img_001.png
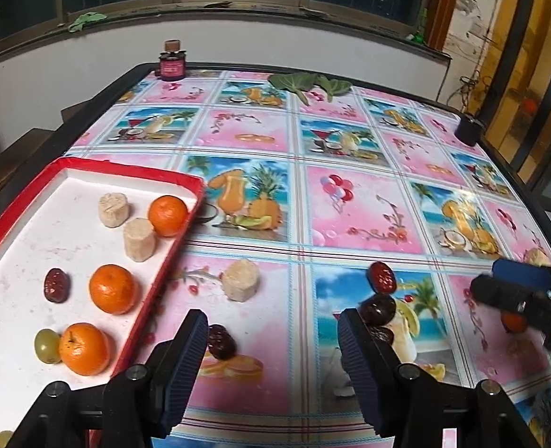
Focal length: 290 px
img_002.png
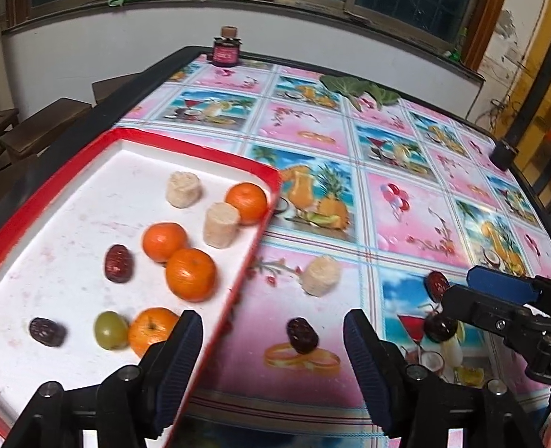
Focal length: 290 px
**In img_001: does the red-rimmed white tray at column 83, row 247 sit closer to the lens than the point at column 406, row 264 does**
Yes.

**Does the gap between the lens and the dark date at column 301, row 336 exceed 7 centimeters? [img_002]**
Yes.

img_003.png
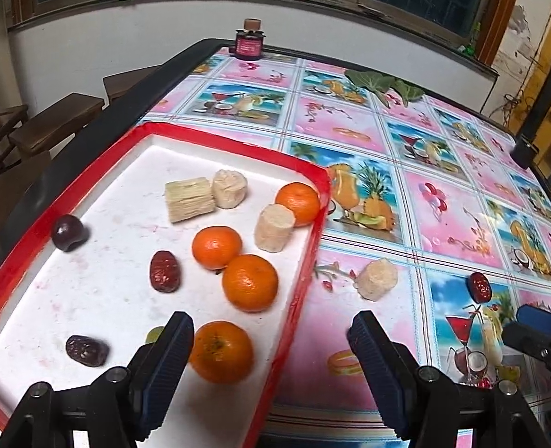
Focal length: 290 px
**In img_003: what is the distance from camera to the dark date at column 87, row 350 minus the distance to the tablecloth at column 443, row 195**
-19.0 centimeters.

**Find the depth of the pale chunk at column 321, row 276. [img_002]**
21.0 centimeters.

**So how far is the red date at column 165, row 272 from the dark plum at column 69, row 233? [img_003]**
9.1 centimeters.

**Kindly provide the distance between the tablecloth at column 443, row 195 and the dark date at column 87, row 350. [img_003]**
39.3 centimeters.

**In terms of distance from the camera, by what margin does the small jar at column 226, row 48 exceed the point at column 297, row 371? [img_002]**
34.5 centimeters.

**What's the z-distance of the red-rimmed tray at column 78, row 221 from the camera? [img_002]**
22.4 centimeters.

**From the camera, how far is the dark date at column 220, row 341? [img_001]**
17.7 centimeters.

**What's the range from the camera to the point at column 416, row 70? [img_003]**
115.2 centimeters.

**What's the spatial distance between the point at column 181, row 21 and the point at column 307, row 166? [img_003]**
129.2 centimeters.

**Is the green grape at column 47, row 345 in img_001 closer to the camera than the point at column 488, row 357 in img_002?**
Yes.

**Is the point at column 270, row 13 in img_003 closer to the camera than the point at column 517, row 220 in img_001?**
No.

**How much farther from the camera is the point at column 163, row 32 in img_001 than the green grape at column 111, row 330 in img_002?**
91.0 centimeters.

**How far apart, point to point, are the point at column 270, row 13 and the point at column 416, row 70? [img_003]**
73.0 centimeters.

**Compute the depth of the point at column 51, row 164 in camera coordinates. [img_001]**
26.8 centimeters.

